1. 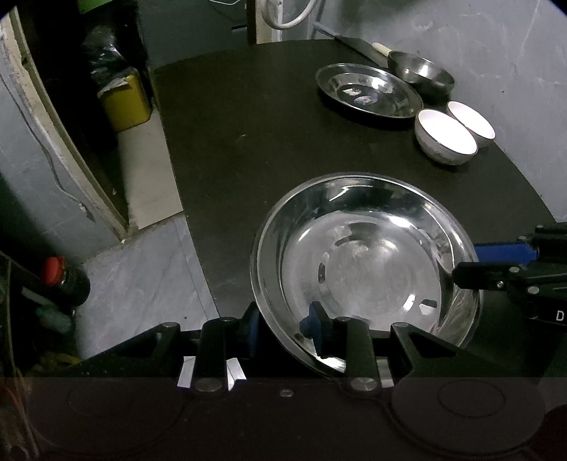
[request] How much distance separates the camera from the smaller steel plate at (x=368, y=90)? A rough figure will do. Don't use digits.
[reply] thirty-five centimetres
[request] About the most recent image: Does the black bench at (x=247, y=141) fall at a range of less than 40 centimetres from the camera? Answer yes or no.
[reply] yes
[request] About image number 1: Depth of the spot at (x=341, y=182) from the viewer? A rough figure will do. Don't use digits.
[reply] twenty centimetres
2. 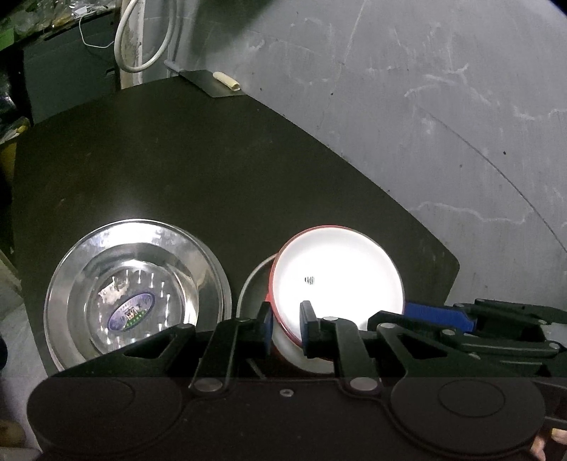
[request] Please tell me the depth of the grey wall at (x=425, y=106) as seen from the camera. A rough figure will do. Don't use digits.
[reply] twenty-eight centimetres
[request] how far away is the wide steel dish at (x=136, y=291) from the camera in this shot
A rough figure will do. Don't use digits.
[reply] twenty centimetres
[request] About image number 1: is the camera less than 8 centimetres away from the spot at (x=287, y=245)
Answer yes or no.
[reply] no
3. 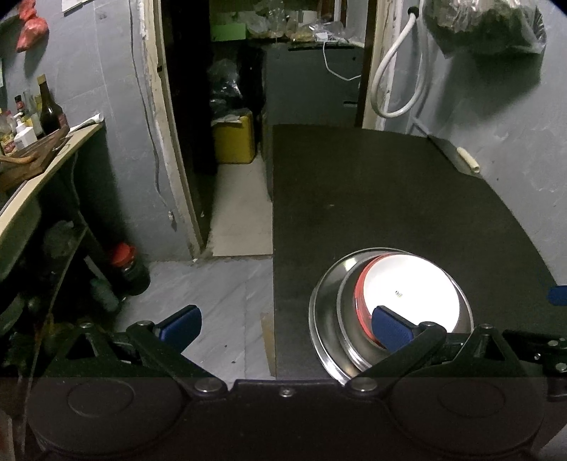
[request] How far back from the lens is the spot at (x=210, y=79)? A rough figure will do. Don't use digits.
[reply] one hundred forty-seven centimetres
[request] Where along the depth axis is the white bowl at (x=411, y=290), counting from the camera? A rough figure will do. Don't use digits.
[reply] nineteen centimetres
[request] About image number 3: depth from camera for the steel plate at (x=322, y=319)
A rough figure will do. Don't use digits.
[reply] twenty-two centimetres
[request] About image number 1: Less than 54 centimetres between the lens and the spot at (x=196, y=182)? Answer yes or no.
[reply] yes
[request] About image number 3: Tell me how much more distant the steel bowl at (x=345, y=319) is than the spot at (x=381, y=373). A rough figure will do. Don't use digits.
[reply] thirteen centimetres
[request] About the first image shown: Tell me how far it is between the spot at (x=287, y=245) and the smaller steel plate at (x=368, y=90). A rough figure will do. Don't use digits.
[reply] thirty-one centimetres
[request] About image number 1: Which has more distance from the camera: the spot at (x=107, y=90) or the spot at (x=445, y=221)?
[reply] the spot at (x=107, y=90)
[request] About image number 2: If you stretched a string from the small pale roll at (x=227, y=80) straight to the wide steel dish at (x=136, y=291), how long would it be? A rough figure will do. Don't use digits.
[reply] forty-nine centimetres
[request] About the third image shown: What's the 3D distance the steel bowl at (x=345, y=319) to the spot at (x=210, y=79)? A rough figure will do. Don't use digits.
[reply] one hundred eighty-one centimetres
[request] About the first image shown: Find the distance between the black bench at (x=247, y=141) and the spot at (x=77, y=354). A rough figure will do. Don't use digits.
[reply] one hundred thirteen centimetres
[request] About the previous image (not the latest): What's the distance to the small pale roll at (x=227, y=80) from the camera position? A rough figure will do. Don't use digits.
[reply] forty-nine centimetres
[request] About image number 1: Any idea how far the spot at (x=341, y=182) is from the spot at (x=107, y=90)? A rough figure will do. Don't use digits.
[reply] one hundred fifty-nine centimetres
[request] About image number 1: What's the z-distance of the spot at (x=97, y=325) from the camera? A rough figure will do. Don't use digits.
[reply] eighty-five centimetres
